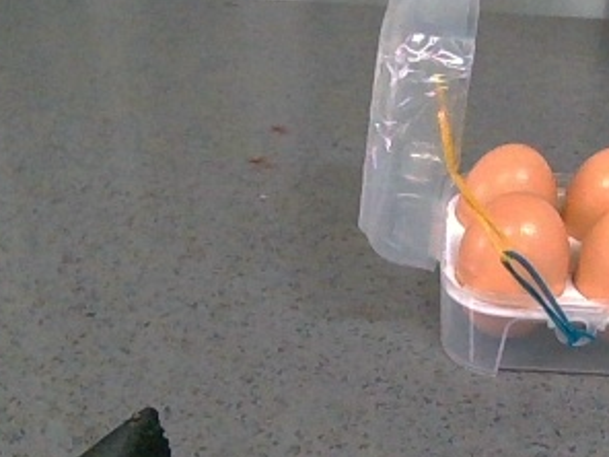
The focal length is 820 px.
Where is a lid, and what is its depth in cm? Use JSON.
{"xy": [426, 33], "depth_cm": 26.0}
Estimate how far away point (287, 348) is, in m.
0.324
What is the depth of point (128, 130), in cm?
49.2
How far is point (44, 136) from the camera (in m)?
0.480
